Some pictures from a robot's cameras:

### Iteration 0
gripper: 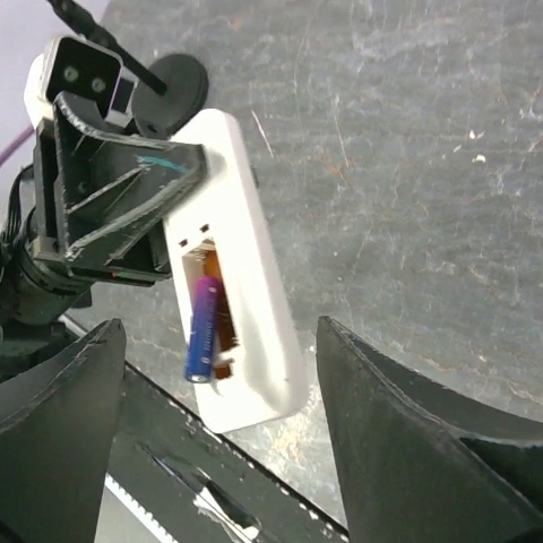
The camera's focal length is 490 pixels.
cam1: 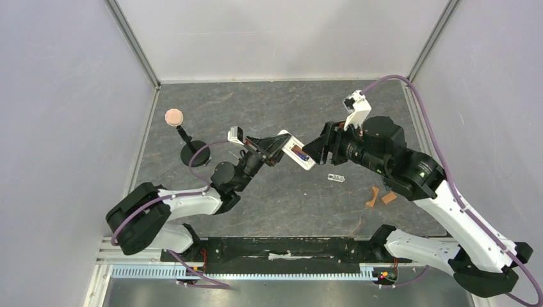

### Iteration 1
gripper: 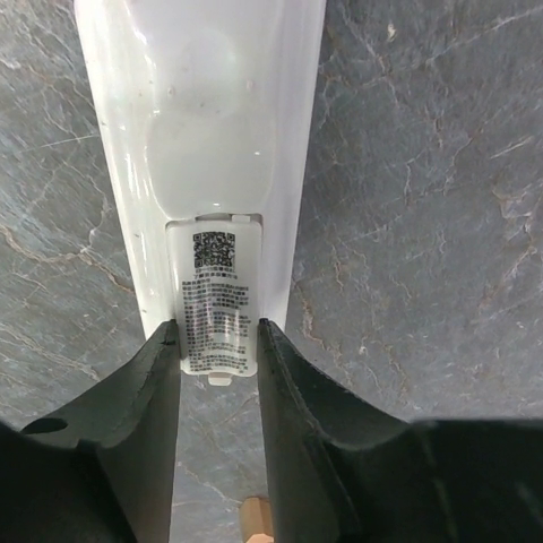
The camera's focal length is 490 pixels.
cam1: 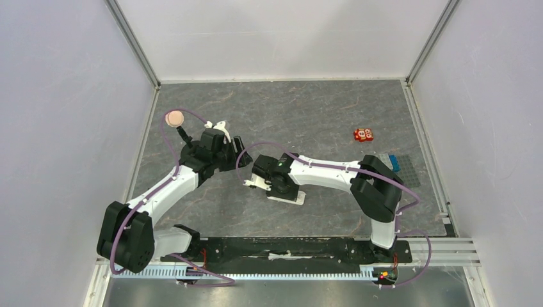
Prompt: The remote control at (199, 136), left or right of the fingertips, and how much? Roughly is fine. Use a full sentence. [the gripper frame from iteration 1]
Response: The side offset from the fingertips to the remote control at (199, 136) works out to 4 mm left.

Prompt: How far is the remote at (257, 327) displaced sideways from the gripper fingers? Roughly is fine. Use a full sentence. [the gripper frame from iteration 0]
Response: The arm's lateral step to align the jaws with the remote at (257, 327) is 14 mm right.

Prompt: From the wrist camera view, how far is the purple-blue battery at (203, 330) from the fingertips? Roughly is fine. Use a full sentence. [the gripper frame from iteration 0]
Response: Distance from the claw tips to the purple-blue battery at (203, 330) is estimated at 37 mm.

